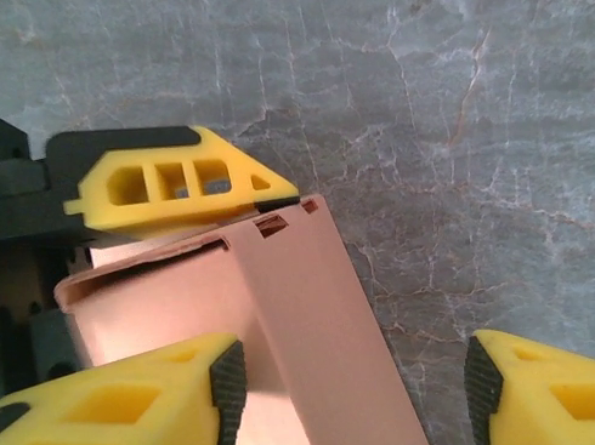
Along the approach direction, how far must the gripper still advance to reach the box located at (270, 279)? Round it.
=> 1 inch
For the next grasp on the box located at (270, 279), shift left or shift right?
=> Left
